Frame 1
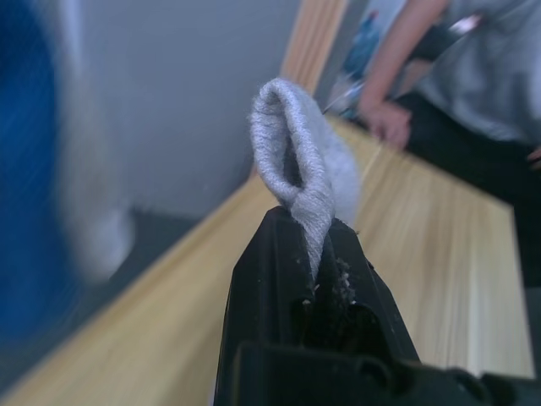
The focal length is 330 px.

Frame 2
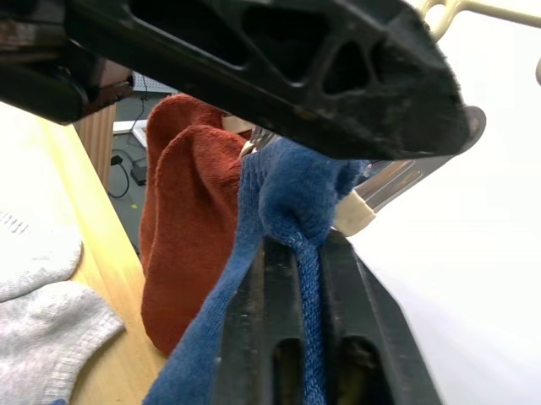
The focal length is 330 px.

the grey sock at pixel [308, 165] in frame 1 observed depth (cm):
7.9
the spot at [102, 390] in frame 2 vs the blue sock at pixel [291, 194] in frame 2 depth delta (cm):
13.7
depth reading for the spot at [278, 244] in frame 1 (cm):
6.8
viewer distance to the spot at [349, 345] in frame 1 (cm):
6.3
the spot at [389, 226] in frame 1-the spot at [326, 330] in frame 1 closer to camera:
spot at [326, 330] in frame 1
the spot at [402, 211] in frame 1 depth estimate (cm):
34.5
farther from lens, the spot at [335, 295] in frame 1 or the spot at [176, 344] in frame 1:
spot at [176, 344] in frame 1
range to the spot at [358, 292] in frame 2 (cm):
6.6
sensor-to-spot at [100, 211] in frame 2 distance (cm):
31.4
